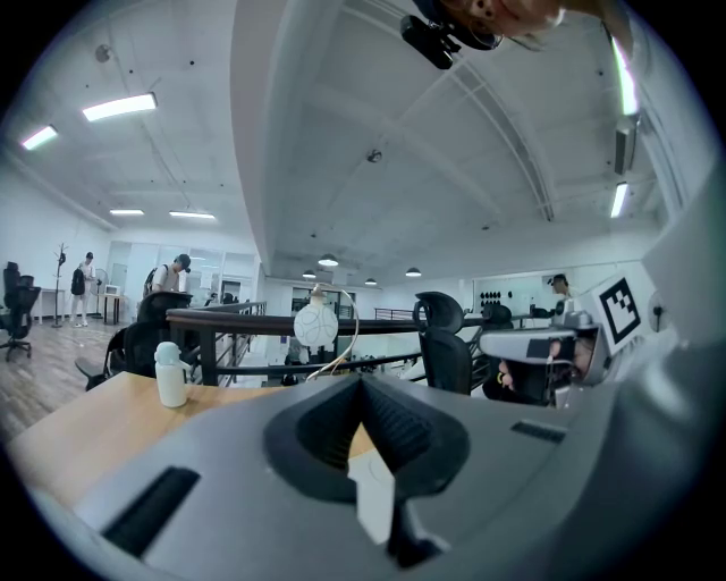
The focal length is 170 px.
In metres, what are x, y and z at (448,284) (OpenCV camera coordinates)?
(3.143, -0.194, 5.764)

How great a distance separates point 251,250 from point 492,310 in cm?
512.5

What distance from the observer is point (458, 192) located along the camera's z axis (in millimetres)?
2858

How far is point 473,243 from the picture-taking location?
4640 mm

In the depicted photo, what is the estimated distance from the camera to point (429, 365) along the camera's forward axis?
2.653ft

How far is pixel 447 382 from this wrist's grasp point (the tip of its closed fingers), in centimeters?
68.6

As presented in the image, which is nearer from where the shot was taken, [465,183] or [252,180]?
[252,180]

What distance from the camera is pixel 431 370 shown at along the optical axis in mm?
802

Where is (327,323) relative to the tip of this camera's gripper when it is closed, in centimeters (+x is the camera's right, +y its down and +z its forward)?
(-10.4, 4.3, 35.7)

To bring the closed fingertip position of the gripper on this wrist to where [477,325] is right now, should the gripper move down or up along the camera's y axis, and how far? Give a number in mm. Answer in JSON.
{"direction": "down", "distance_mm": 261}

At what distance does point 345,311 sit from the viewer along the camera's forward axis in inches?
287.01

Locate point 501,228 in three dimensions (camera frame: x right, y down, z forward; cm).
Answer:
(391.4, -170.3, 382.4)

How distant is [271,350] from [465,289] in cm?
756.2

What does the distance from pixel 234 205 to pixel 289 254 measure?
8.629ft

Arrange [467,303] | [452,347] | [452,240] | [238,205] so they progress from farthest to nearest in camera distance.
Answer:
[467,303] > [452,240] > [238,205] > [452,347]

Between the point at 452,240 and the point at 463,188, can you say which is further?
the point at 452,240

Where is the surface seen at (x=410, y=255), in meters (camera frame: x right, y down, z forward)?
(1.702, -1.184, 5.792)

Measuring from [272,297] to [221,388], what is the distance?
5.96 meters

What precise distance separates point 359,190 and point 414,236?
237.8cm

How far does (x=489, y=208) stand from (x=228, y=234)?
651.9 cm

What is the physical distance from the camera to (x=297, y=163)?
240.2cm

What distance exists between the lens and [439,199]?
3.14 m

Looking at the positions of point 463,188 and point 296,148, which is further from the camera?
point 463,188

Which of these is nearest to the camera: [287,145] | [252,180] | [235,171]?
[252,180]

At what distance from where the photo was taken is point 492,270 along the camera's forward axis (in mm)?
4317

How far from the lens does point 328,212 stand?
12.552 ft

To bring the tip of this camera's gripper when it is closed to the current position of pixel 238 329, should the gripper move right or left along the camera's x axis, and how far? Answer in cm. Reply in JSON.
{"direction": "left", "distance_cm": 50.2}
